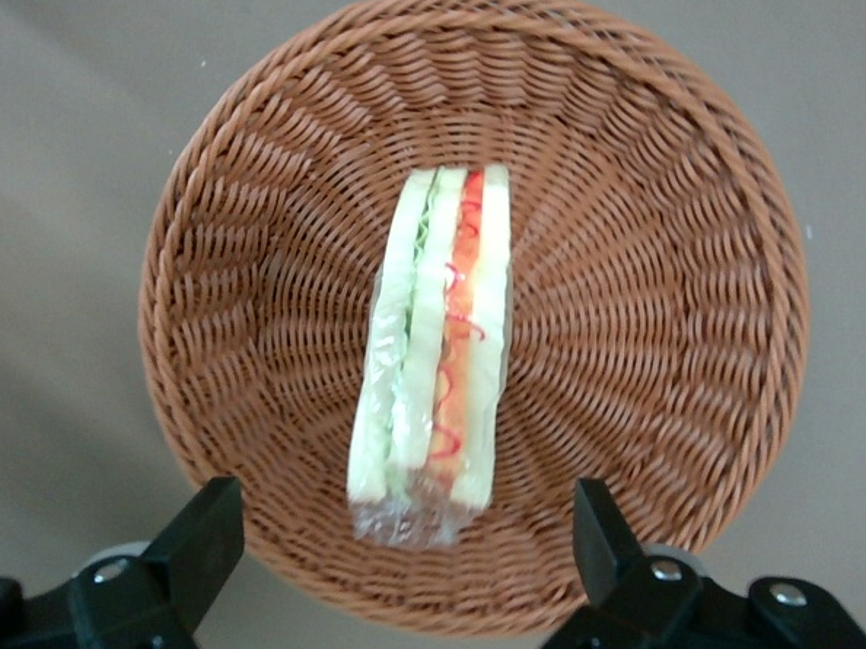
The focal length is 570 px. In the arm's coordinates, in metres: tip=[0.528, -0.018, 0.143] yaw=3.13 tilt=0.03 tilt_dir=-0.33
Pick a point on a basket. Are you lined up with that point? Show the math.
Basket: at (655, 239)
Spot straight below the gripper: (419, 455)
Error right in the image ≈ 0.109 m
Error up in the image ≈ 0.065 m
Image right, in the arm's axes = (cos(yaw), sin(yaw)) = (cos(3.13), sin(3.13)) = (-1.000, 0.012)
Image up, in the arm's axes = (-sin(yaw), cos(yaw)) = (-0.012, -1.000)
Move = error right * image right + error up * image up = 0.109 * (-1.000, 0.012) + 0.065 * (-0.012, -1.000) = (-0.110, -0.064) m
New position = tip + move = (0.528, -0.018) + (-0.110, -0.064) = (0.418, -0.082) m
Distance to move = sqrt((-0.110)^2 + (-0.064)^2) = 0.127 m
Lined up (within 0.02 m)? 0.127 >= 0.02, so no
